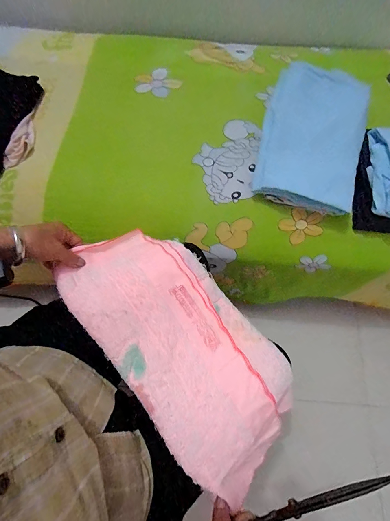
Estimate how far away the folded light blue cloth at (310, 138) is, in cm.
53.1
